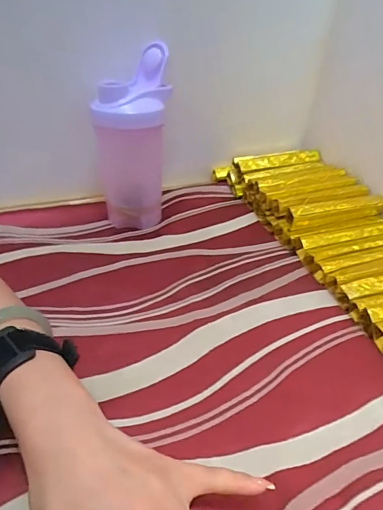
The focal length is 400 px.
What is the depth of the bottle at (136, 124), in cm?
49.9
